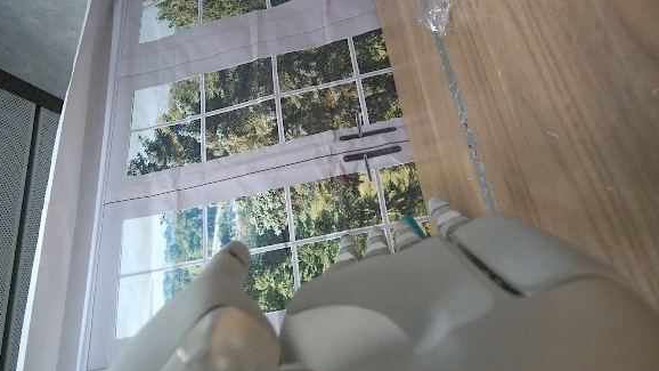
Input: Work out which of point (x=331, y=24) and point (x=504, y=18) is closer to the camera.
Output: Point (x=504, y=18).
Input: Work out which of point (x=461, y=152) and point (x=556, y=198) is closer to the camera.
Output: Point (x=556, y=198).
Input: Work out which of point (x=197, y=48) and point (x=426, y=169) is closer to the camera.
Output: Point (x=426, y=169).
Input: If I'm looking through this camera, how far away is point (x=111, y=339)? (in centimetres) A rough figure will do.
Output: 53 cm.
